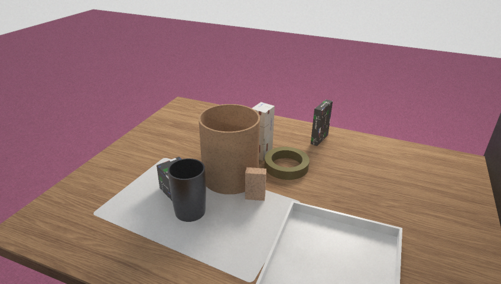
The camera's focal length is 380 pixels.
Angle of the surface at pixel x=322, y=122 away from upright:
0°
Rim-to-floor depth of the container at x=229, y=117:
15.4 cm
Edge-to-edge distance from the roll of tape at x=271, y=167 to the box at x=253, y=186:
6.9 cm
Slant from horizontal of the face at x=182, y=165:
90°
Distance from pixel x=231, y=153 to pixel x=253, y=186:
8.6 cm
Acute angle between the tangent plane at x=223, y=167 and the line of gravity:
0°
